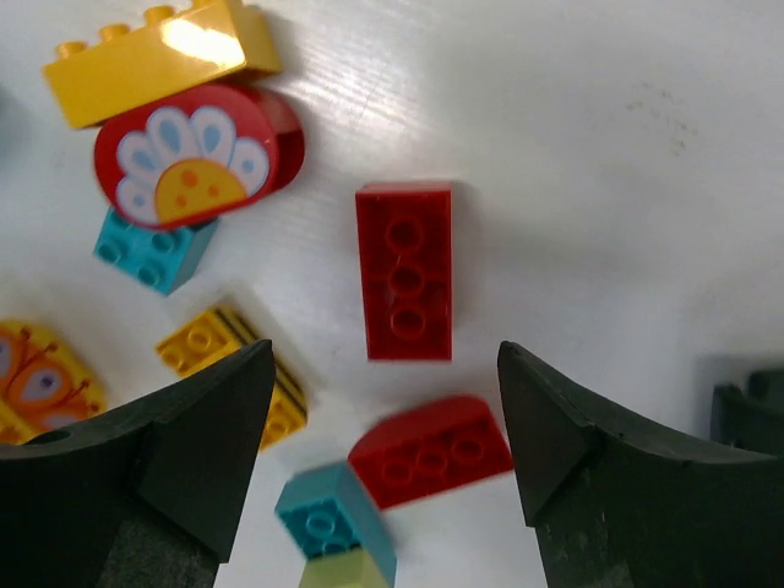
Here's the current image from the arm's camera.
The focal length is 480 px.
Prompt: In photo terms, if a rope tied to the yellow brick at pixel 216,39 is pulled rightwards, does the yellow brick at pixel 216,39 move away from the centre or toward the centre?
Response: Toward the centre

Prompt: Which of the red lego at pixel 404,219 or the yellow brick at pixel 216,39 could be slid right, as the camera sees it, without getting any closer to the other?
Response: The red lego

